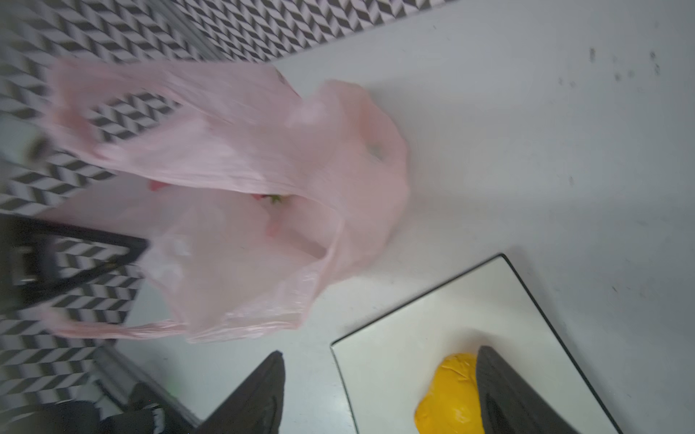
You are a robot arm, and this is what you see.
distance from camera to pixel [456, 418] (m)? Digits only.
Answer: 0.17
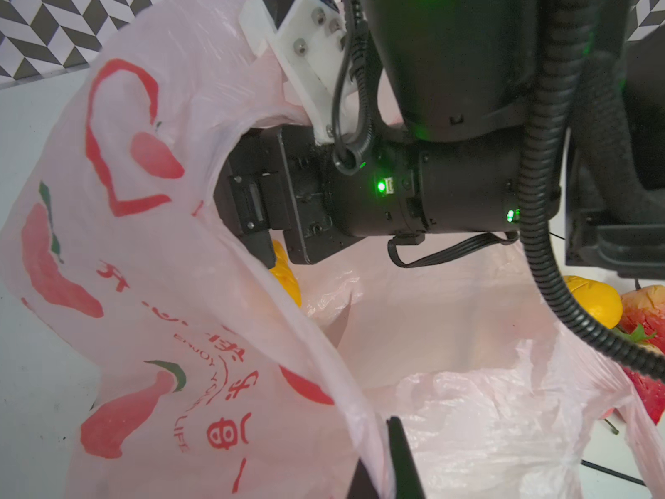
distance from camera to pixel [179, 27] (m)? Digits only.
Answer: 0.16
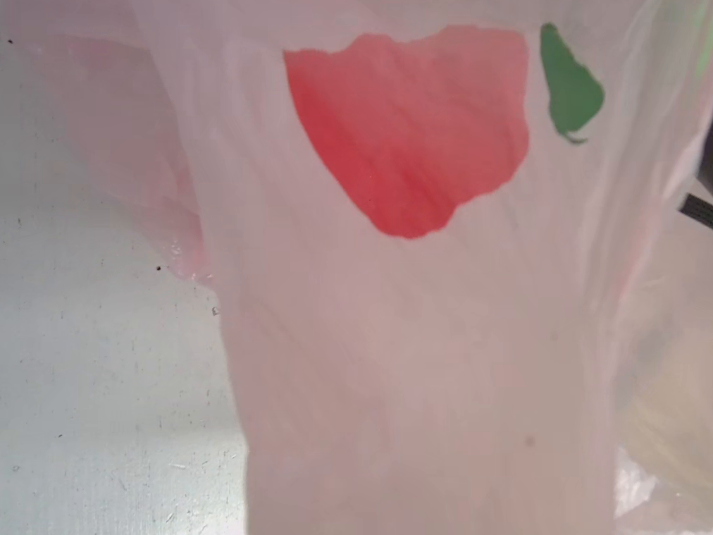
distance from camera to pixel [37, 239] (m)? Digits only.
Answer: 0.21
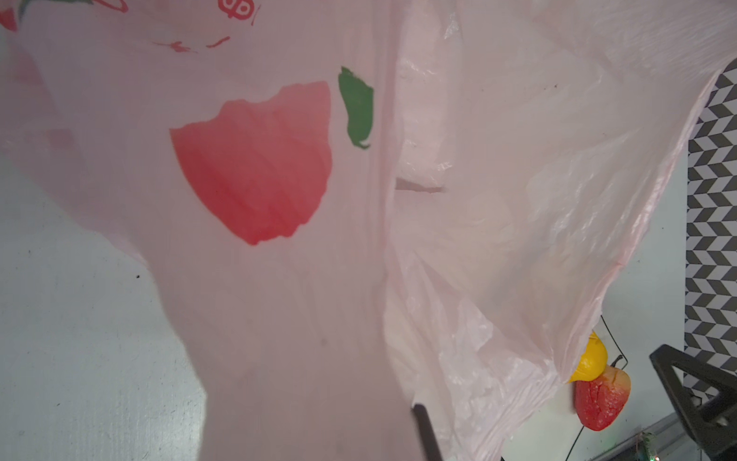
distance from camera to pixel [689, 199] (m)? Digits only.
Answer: 0.56
